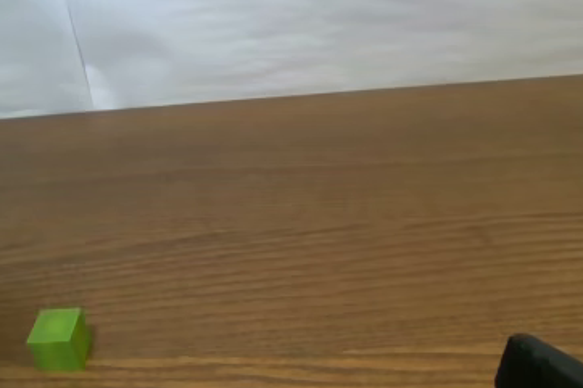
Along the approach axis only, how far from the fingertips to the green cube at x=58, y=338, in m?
roughly 0.134 meters
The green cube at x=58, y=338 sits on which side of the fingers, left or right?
left
